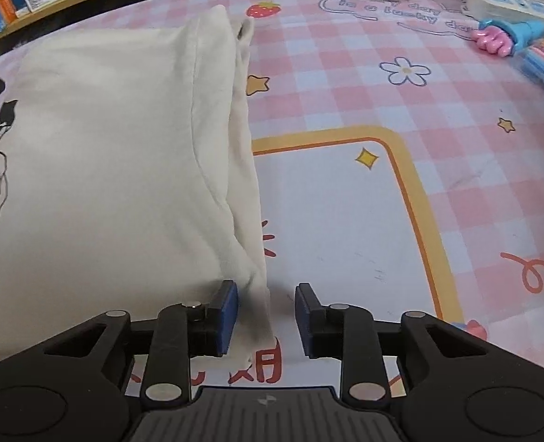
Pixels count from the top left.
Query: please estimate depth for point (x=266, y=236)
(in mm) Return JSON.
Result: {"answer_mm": 192}
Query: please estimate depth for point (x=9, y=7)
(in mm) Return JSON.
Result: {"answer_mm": 380}
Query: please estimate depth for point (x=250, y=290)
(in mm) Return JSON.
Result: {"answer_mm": 149}
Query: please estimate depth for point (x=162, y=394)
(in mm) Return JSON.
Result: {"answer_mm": 57}
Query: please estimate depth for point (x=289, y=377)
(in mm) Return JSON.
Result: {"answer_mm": 154}
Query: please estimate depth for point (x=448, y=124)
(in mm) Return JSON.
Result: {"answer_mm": 220}
